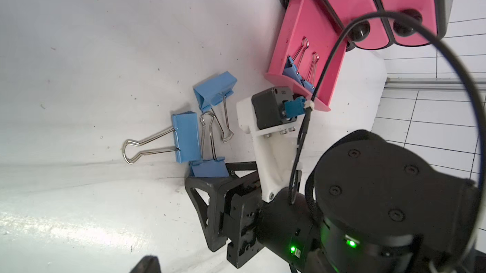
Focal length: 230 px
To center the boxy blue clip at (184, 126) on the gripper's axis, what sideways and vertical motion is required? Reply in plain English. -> Go 43 mm to the left and 20 mm down.
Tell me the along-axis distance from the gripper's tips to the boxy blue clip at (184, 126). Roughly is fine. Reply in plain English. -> The boxy blue clip at (184, 126): 164 mm.
